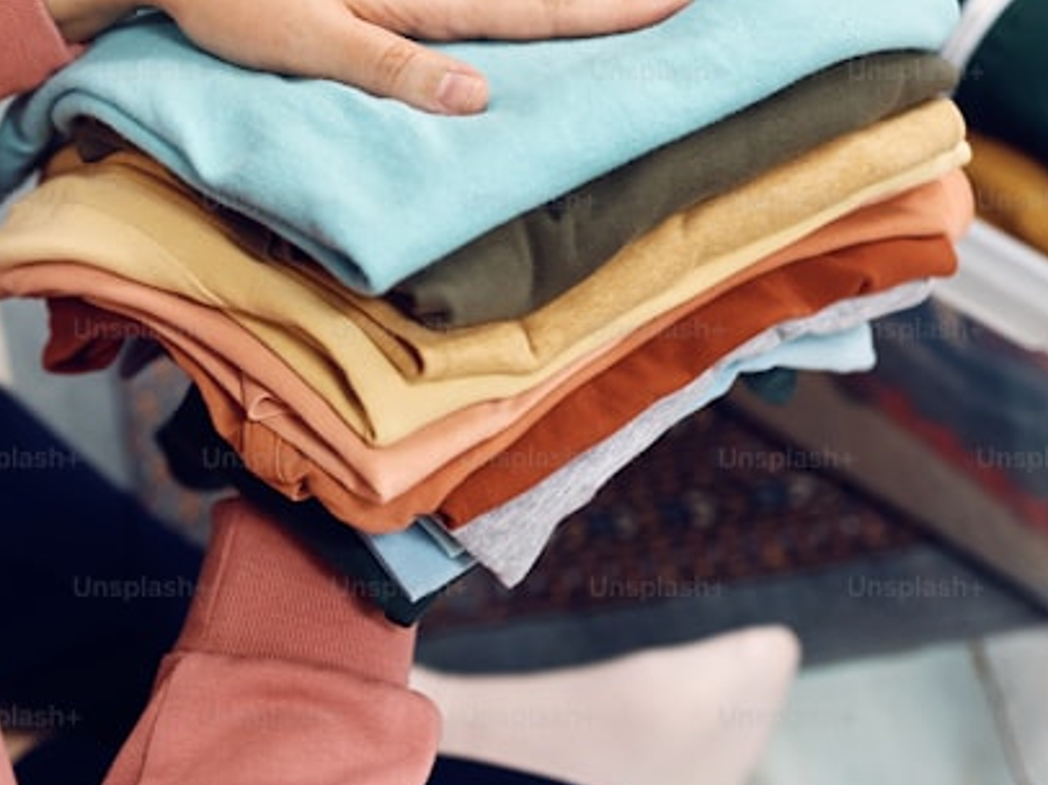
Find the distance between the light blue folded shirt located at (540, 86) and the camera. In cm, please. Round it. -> 80 centimeters
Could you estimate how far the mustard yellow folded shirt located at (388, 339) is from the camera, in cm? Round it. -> 78 centimeters
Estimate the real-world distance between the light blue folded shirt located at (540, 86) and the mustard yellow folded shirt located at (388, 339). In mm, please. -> 84 millimeters
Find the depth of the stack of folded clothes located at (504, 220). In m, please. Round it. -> 0.78 meters
